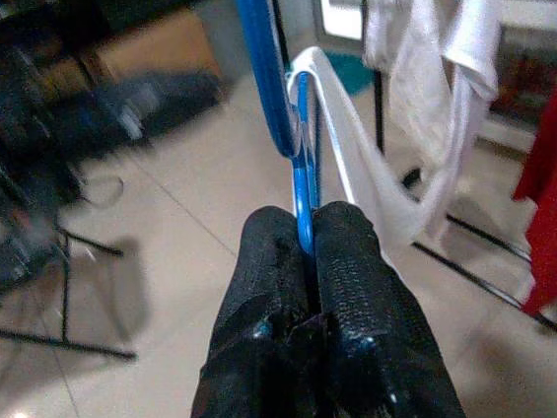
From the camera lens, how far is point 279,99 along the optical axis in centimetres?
7.0

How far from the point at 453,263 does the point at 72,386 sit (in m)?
1.05

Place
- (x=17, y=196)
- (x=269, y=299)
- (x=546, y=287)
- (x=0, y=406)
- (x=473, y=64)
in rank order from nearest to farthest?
(x=269, y=299), (x=17, y=196), (x=473, y=64), (x=546, y=287), (x=0, y=406)

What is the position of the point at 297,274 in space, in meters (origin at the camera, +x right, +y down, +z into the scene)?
(0.004, 0.012, 0.072)

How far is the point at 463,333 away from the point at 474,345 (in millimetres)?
31

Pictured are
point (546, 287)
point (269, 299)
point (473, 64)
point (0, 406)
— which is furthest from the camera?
point (0, 406)

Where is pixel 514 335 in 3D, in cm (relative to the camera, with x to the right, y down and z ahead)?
(51.7, 27.7, 86.5)

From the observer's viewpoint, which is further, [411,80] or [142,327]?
[142,327]

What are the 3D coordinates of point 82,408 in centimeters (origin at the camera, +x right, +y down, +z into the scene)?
(-49.3, 50.2, 101.3)

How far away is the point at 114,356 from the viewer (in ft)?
3.57

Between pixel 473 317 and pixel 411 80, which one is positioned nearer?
pixel 411 80

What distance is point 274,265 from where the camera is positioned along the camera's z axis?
0.07 metres

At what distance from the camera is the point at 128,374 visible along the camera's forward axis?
104.9 cm

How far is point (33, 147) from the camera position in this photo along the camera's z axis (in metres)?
0.15

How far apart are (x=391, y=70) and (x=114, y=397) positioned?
1001 mm

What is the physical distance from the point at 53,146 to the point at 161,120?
43 millimetres

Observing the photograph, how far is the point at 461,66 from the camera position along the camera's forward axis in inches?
22.03

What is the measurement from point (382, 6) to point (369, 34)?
2.29 inches

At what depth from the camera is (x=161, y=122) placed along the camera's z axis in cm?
16.9

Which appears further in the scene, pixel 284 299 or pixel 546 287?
pixel 546 287

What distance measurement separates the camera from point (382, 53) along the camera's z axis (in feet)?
2.33

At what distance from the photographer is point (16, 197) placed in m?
0.15

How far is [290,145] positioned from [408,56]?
0.64 meters
